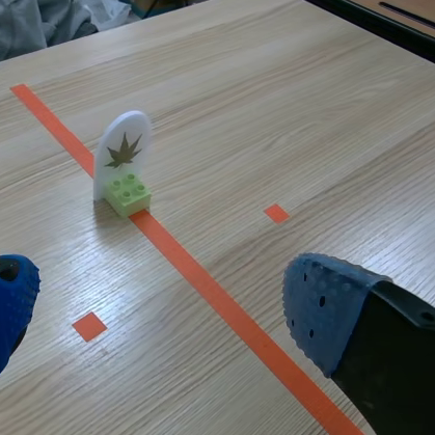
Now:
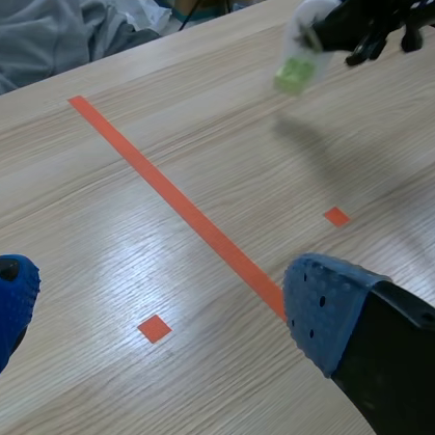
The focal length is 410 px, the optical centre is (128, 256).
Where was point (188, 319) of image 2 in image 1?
[125, 316]
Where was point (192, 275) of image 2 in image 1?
[131, 271]
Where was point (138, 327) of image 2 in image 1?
[73, 325]
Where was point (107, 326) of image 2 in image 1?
[40, 324]
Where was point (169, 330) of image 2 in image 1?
[105, 328]
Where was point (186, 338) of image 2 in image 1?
[122, 336]
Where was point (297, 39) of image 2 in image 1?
moved
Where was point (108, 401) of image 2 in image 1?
[38, 403]
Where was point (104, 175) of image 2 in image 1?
[45, 167]
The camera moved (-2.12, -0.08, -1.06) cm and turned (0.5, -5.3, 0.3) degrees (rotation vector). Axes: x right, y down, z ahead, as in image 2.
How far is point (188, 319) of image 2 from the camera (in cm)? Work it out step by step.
Match in image 1: (125, 316)
Lens distortion: small
Without the rotation = (125, 316) rotated by (-0.5, 5.3, -0.3) degrees = (163, 320)
Parallax in x = 163 − 188 = -25 px
Pixels from centre = 163 − 128 = 35 px
Depth = (focal length × move right − pixels from centre × move ahead) / parallax = (410 × (-2.12) − 35 × (-1.06)) / (-25) = (-869.2 − (-37.1)) / (-25) = -832.1 / (-25) = 33.3 cm
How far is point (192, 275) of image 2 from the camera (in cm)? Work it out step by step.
Match in image 1: (131, 271)
Lens distortion: small
Without the rotation = (131, 271) rotated by (-0.5, 5.3, -0.3) degrees = (169, 275)
Parallax in x = 169 − 192 = -23 px
Pixels from centre = 169 − 128 = 41 px
Depth = (focal length × move right − pixels from centre × move ahead) / parallax = (410 × (-2.12) − 41 × (-1.06)) / (-23) = (-869.2 − (-43.46)) / (-23) = -825.74 / (-23) = 35.9 cm
